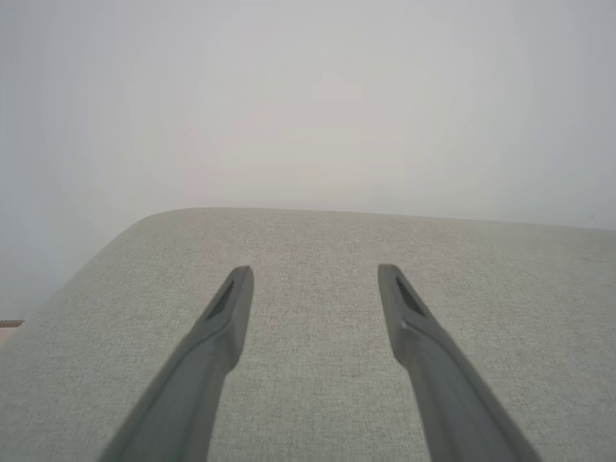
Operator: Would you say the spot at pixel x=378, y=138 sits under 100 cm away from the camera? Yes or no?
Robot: Yes
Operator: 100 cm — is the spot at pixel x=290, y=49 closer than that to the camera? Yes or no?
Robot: Yes
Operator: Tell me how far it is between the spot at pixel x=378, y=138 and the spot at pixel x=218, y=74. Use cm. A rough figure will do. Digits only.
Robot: 33
